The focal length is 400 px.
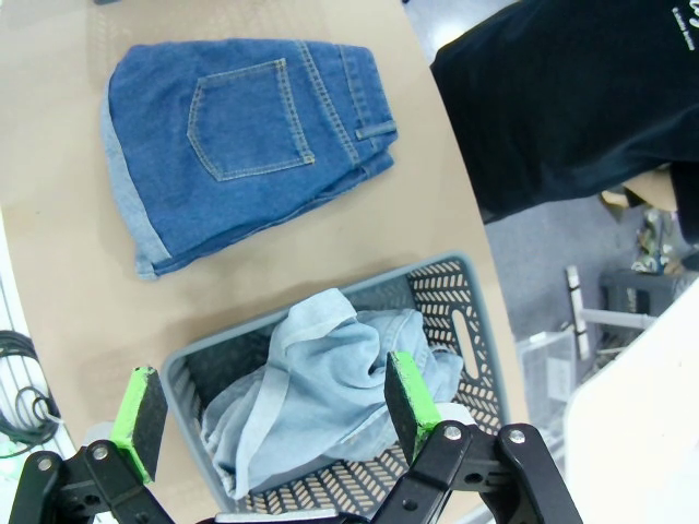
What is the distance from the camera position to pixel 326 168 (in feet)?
1.406

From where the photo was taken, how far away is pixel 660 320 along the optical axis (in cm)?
69.1

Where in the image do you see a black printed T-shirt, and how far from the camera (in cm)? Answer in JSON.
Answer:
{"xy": [578, 97], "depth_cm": 39.9}

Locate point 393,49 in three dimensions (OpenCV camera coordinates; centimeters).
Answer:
(6.1, -31.0, 49.3)

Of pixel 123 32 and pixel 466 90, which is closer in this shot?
pixel 123 32

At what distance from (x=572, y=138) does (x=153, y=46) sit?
20.34 inches

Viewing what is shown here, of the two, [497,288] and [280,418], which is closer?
[280,418]

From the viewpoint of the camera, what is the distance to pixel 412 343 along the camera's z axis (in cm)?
34.6

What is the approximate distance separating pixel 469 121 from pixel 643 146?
28.6 cm

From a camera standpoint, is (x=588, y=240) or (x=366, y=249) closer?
(x=366, y=249)

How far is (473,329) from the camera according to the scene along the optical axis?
37.3cm

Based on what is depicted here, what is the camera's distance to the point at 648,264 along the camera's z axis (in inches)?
67.77

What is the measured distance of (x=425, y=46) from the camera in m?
1.454

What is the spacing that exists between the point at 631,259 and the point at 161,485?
2.261 meters

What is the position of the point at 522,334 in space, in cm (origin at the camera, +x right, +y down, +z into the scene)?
(71.2, 26.9, 150.8)

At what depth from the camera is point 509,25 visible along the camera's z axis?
0.453 m

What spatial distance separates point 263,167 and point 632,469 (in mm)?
1018

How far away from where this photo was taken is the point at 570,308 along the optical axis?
1596 mm
